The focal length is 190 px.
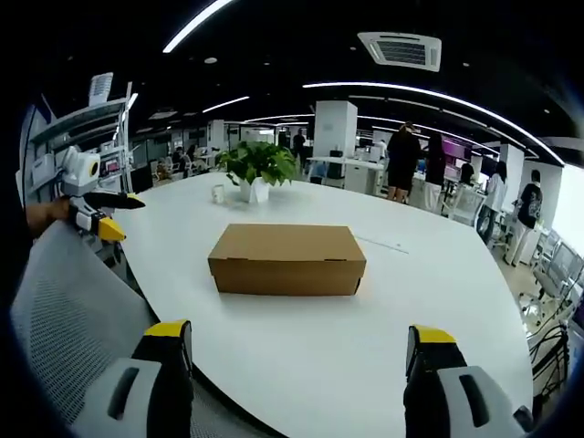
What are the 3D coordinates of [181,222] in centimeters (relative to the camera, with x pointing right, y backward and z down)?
(-48.5, -68.8, -5.5)

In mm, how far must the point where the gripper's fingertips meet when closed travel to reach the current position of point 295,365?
182

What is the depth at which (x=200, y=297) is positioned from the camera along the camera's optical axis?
35.1 cm

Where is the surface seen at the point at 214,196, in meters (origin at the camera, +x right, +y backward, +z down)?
(-0.421, -0.889, -0.195)

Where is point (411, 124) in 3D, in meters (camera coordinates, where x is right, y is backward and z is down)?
(1.759, -2.263, -1.732)

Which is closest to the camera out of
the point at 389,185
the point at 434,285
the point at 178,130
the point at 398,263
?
the point at 434,285

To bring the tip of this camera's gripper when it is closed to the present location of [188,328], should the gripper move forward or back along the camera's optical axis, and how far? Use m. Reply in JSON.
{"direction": "back", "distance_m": 0.038}

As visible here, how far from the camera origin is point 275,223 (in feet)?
2.306

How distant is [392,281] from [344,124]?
18.725ft

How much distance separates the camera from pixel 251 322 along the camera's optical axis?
31.3cm

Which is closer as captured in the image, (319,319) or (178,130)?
(319,319)

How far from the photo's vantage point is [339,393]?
0.649 ft

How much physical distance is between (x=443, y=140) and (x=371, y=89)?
3.008 m

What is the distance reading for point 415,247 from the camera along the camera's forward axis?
574mm

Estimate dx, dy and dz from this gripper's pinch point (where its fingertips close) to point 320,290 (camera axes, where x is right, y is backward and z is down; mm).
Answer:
(32, -248, 55)

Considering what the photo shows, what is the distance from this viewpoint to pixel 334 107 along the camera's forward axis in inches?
188.60

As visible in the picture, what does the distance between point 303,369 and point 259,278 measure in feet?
0.606

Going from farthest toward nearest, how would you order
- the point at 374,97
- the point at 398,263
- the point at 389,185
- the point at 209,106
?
1. the point at 209,106
2. the point at 374,97
3. the point at 389,185
4. the point at 398,263

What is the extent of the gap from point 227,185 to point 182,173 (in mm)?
4585

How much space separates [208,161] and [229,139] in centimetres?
120.2

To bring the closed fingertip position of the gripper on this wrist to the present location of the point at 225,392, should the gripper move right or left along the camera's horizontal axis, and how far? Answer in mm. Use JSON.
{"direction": "left", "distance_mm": 113}

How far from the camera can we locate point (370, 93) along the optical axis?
399.3 cm

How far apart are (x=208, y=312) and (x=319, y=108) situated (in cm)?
621.1

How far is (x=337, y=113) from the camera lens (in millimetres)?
4837

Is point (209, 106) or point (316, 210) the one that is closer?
point (316, 210)

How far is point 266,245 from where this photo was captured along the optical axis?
37.9 cm

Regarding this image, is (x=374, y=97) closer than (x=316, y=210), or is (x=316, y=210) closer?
(x=316, y=210)
